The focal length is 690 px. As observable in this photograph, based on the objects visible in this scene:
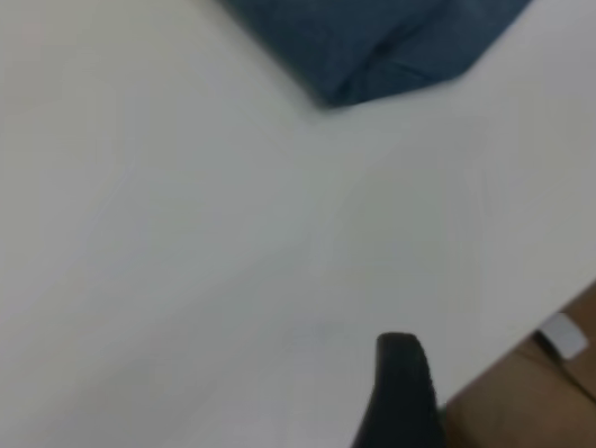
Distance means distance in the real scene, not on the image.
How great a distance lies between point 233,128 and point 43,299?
19.0cm

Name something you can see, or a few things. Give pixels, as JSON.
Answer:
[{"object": "wooden floor", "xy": [572, 404]}]

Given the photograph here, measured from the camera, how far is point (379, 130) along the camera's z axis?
0.546 m

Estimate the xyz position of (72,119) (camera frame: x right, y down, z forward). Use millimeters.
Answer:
(-178, -82, 552)

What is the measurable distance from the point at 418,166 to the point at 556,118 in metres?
0.121

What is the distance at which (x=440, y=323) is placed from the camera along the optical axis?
46.9 centimetres

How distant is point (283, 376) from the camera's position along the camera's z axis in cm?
45.1

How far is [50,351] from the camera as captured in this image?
45.9 centimetres

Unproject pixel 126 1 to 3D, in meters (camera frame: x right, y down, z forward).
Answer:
(-0.150, -0.195, 0.613)

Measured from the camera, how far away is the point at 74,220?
19.99 inches

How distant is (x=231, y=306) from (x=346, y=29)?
0.780 feet

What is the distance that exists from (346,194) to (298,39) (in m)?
0.134

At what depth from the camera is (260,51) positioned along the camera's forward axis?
586 mm

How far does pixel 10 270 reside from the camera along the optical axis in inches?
19.20

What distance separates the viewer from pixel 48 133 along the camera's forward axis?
545 mm
